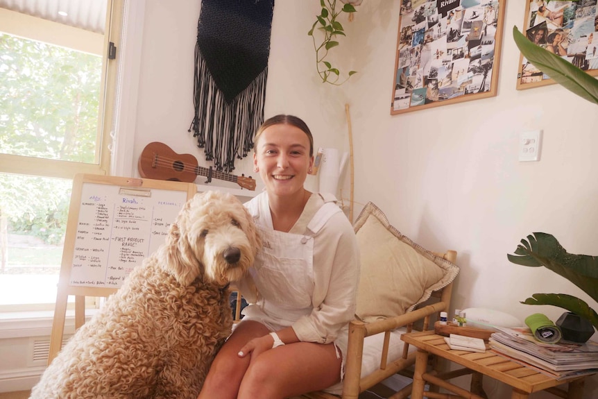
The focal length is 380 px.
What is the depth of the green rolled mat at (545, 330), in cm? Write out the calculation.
Endpoints: (531, 314), (555, 343)
Physical size ≈ 13.7 cm
Size in pixels = √((555 - 531)² + (343 - 314)²) = 38 px
Depth = focal length × physical size / size in pixels = 380 × 13.7 / 38 = 137.0 cm
